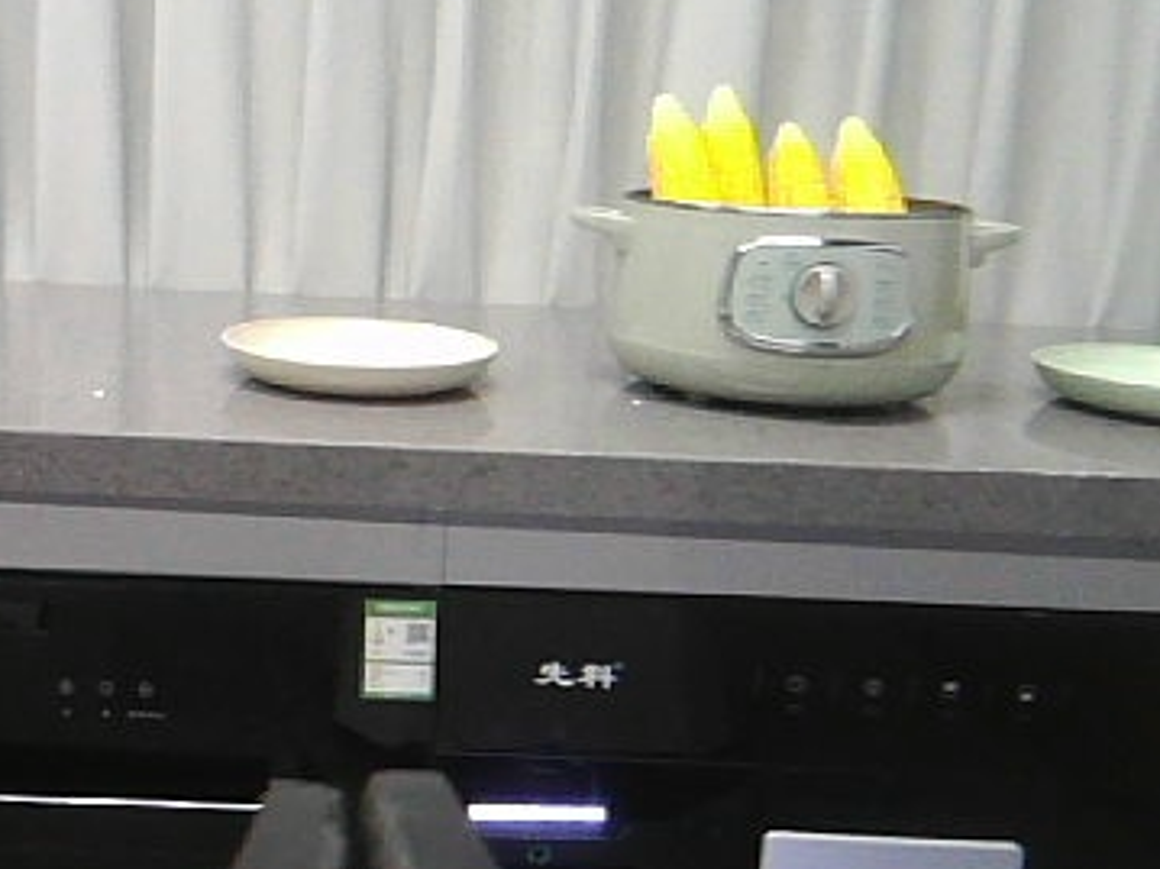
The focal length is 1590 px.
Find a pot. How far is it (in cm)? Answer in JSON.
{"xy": [777, 305], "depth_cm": 102.3}
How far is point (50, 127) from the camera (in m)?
1.513
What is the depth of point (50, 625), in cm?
97.8
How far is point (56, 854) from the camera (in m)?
1.004
